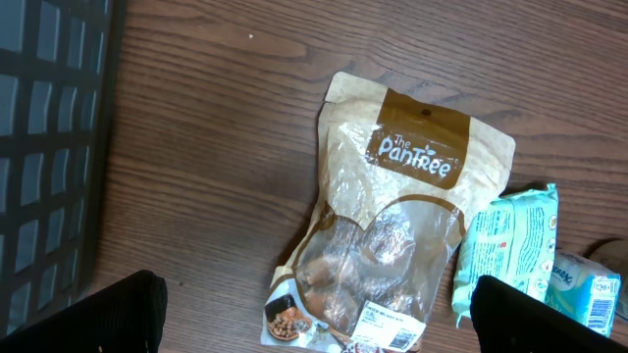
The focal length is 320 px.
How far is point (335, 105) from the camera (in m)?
0.24
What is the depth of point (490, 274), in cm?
26.2
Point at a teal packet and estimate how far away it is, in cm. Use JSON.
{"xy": [508, 241], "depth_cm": 25.4}
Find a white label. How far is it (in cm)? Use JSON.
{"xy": [389, 329], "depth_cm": 24.8}
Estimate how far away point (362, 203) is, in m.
0.24
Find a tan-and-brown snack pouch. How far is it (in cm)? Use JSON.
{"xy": [415, 161], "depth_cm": 23.2}
